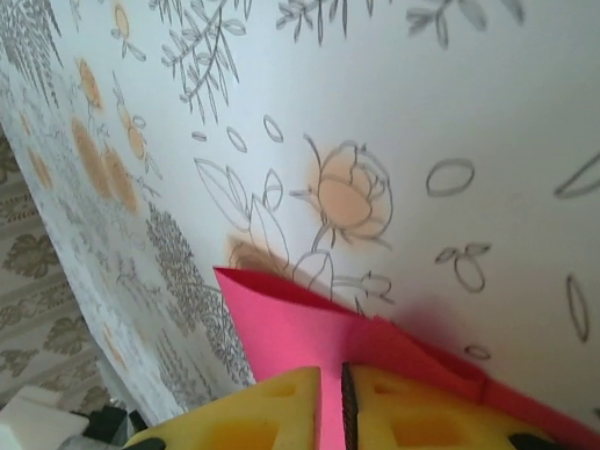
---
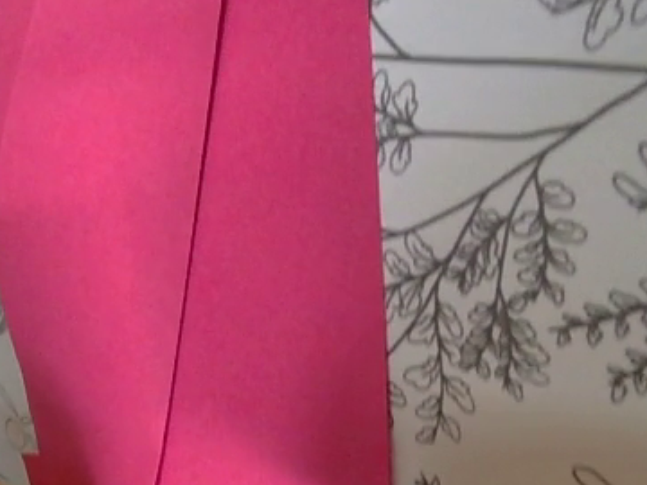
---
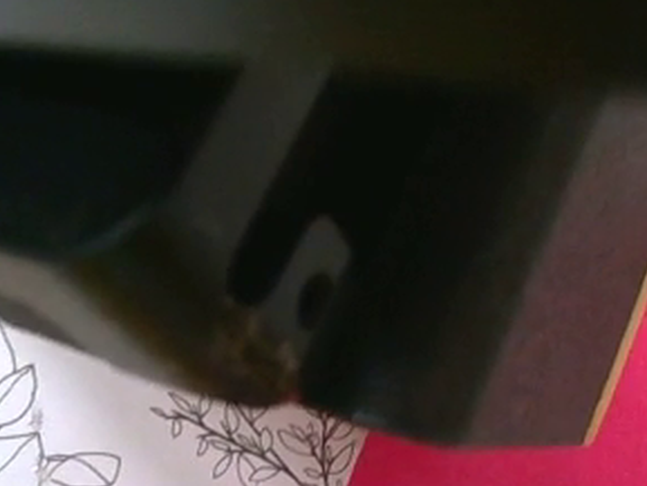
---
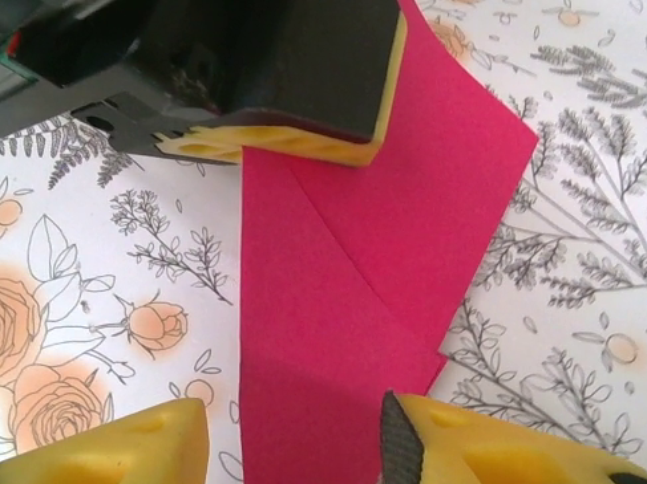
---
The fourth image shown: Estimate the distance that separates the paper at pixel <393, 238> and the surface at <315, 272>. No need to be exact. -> Approximately 30mm
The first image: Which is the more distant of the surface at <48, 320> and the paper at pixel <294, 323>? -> The surface at <48, 320>
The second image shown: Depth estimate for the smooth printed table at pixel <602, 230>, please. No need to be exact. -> Approximately 71mm
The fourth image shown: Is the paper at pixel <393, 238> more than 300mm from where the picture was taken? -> Nope
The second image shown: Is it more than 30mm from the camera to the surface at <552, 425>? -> Yep
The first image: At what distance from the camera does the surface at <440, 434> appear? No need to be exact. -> Approximately 69mm
